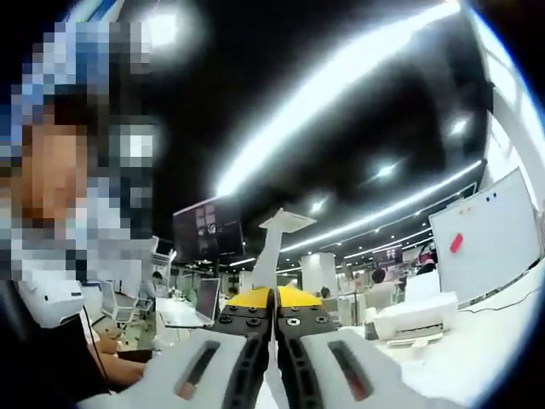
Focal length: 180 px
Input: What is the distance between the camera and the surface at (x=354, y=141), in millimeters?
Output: approximately 2266 millimeters
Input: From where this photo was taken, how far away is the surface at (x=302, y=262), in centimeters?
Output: approximately 537 centimeters
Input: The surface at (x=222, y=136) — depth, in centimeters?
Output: approximately 210 centimeters
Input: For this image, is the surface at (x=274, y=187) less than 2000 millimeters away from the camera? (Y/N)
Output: N
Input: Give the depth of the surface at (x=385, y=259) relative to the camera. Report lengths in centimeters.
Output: approximately 262 centimeters
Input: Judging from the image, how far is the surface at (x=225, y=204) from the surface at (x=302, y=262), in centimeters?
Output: approximately 490 centimeters
